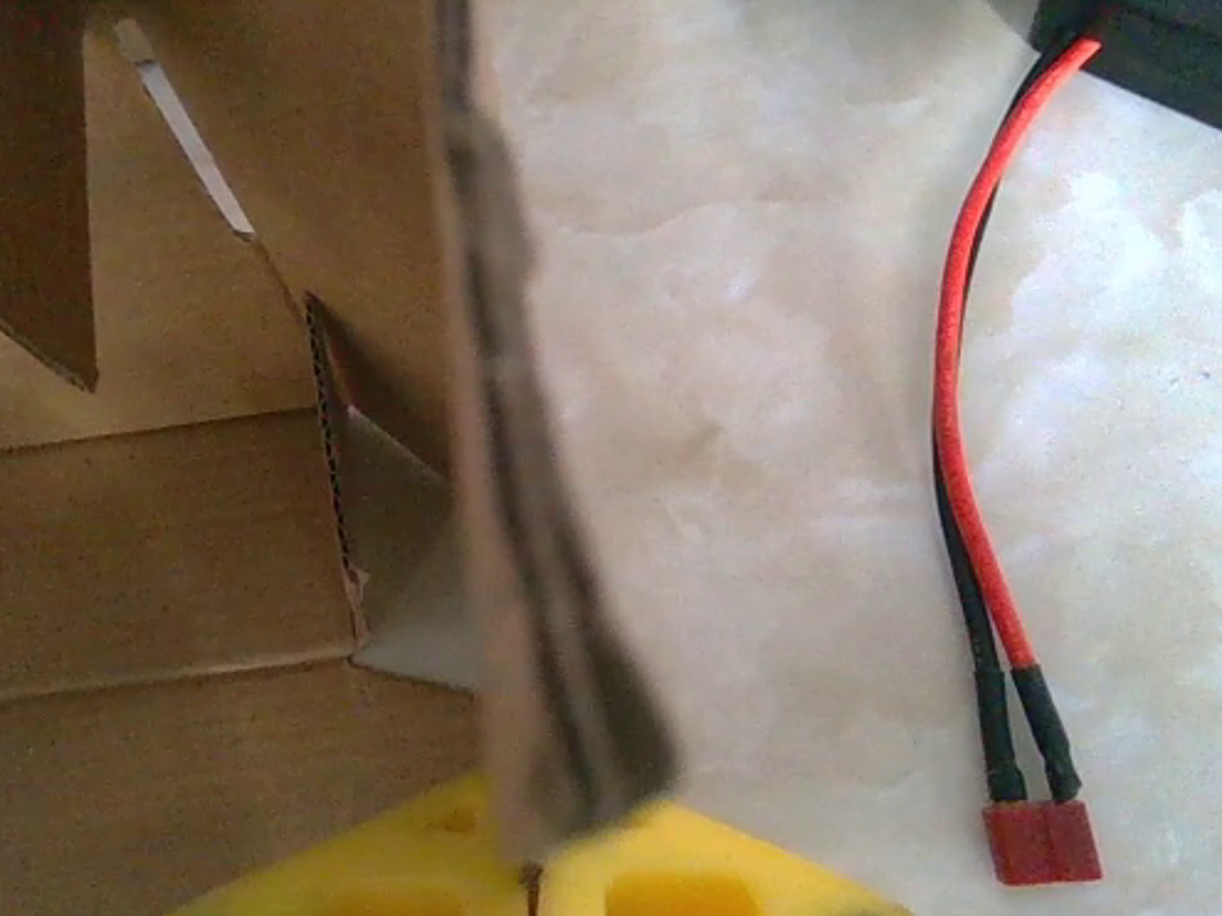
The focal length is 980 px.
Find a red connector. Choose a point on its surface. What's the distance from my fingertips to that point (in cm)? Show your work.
Where the fingertips would meet: at (525, 821), depth ≈ 9.3 cm
Red connector: at (1043, 840), depth ≈ 13.9 cm
Ahead = object depth − fingertip depth = 13.9 − 9.3 = 4.6 cm
Right of the fingertips ≈ 7.5 cm
Down from the fingertips ≈ 2.0 cm
Distance = √(ahead² + right² + down²) = √(4.6² + 7.5² + 2.0²) = 9.0 cm
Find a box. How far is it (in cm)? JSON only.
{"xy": [50, 690], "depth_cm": 18.4}
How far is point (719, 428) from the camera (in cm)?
17.5
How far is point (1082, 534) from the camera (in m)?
0.157
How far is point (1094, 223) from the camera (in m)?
0.173
